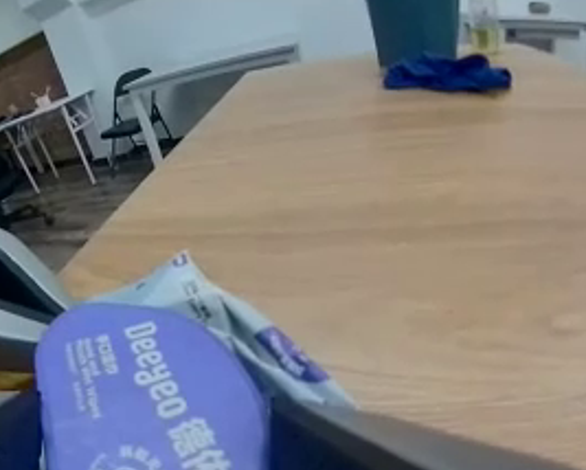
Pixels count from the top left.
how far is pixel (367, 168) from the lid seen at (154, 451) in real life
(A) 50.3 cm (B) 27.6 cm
B
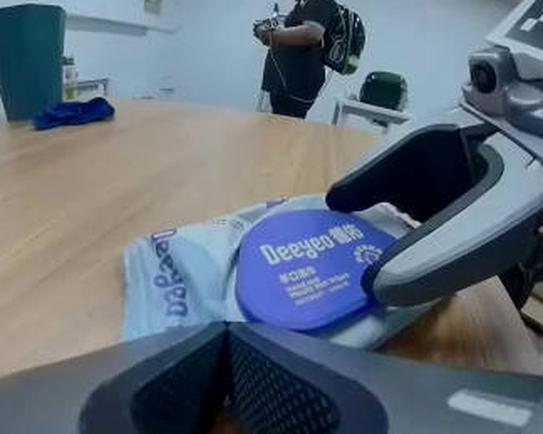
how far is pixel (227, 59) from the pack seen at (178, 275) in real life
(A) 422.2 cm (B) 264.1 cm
A
